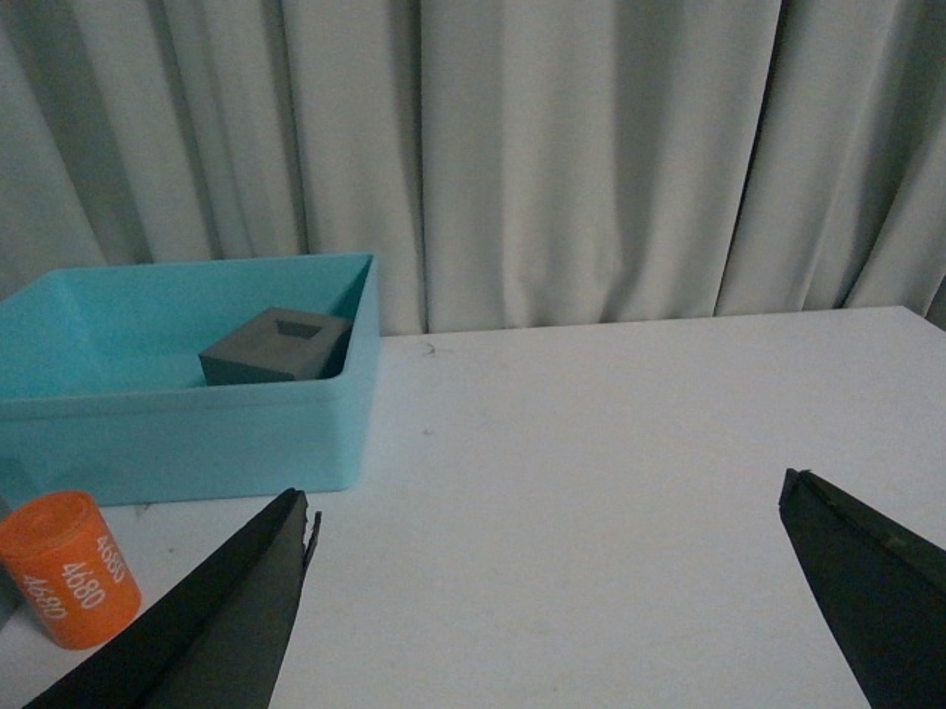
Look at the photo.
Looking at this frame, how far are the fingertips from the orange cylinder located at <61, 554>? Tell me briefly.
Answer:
Measured at the fingertips, my distance to the orange cylinder located at <61, 554> is 31.0 centimeters.
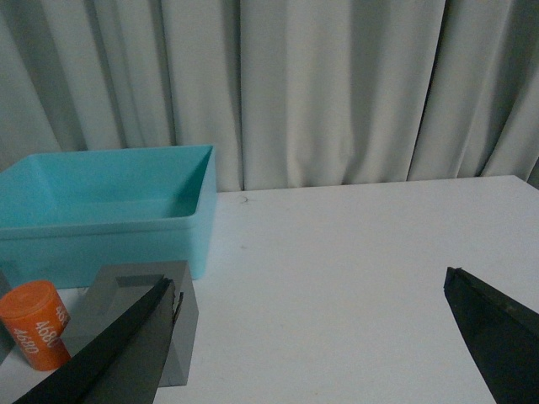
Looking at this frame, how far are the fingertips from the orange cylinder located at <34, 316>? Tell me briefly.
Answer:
Measured at the fingertips, my distance to the orange cylinder located at <34, 316> is 31.0 centimeters.
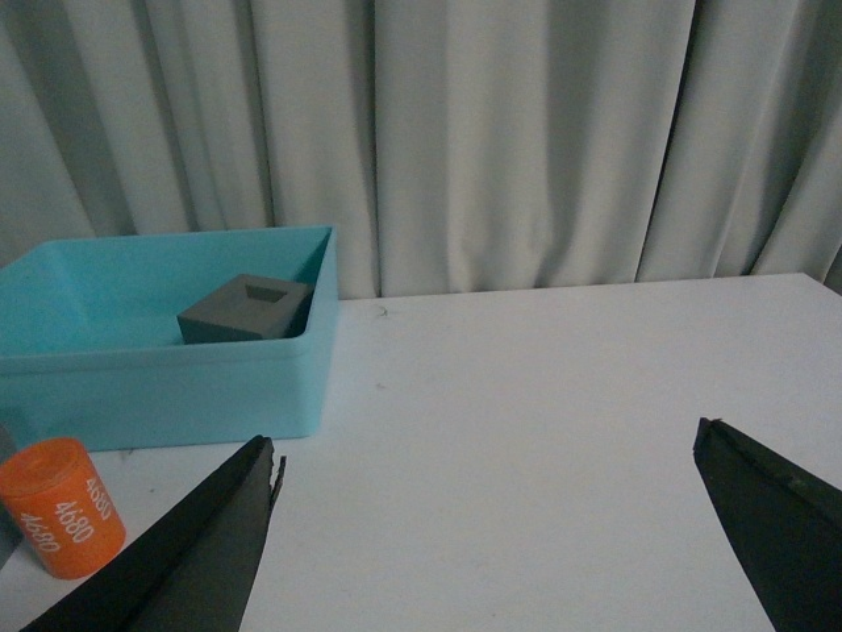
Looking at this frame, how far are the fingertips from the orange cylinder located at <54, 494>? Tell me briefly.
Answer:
Measured at the fingertips, my distance to the orange cylinder located at <54, 494> is 31.0 centimeters.
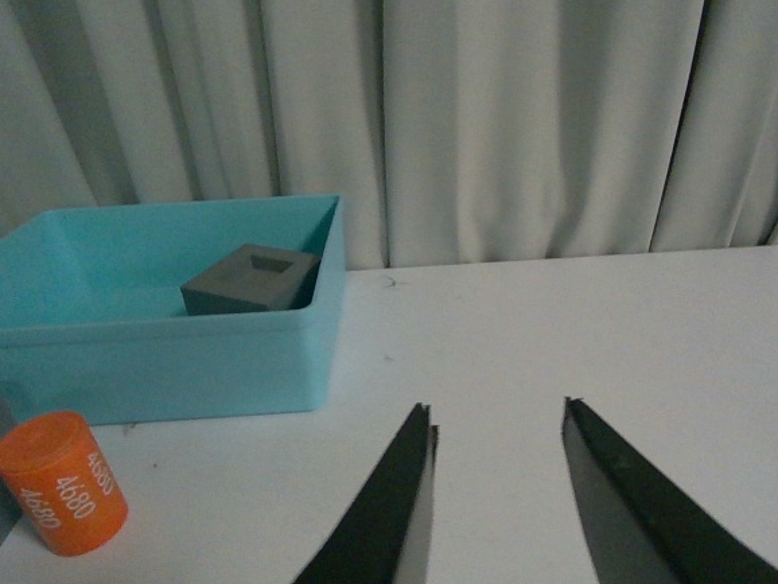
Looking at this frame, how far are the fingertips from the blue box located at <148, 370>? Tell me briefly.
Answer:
Measured at the fingertips, my distance to the blue box located at <148, 370> is 38.0 centimeters.
